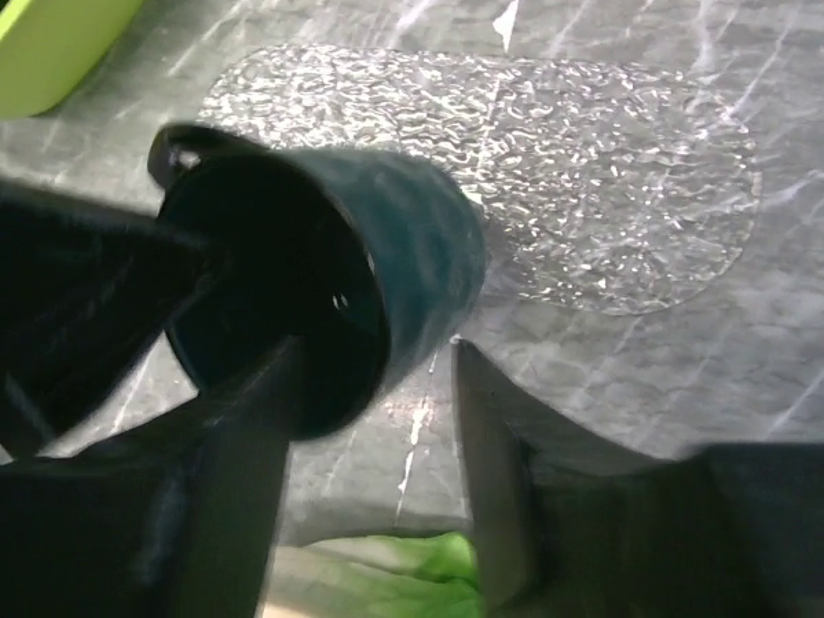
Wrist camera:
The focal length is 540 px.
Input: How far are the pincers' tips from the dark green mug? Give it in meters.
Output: Around 0.081 m to the dark green mug.
